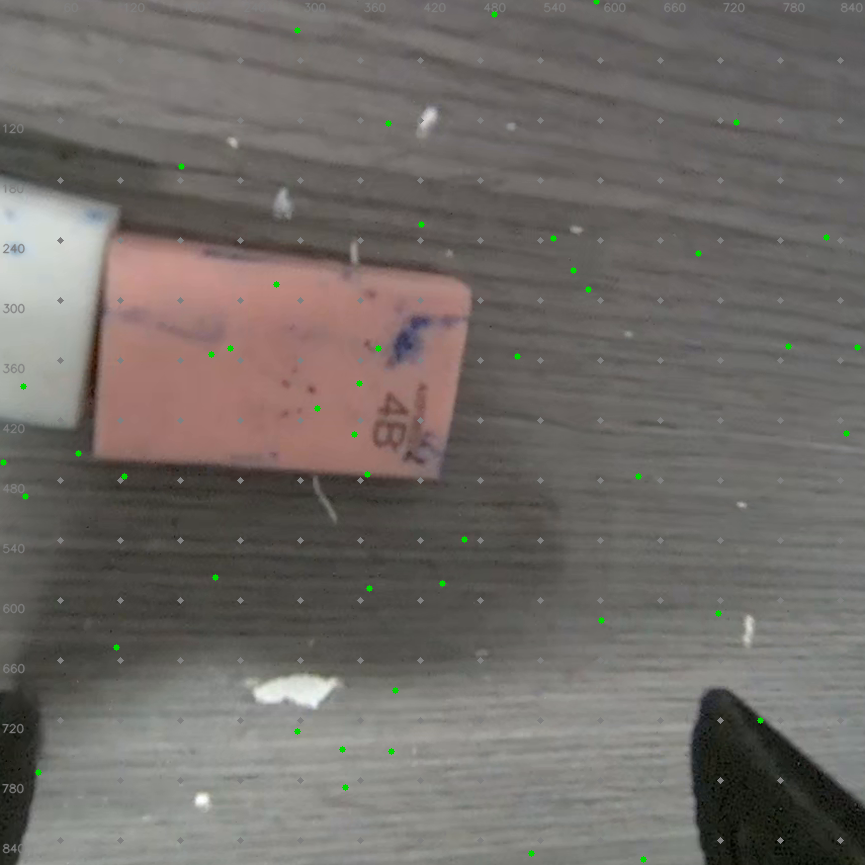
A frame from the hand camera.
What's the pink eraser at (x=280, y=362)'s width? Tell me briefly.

Around 2.5 centimeters, I'd say.

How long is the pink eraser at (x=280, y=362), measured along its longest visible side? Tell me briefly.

Around 4.4 centimeters, longest side.

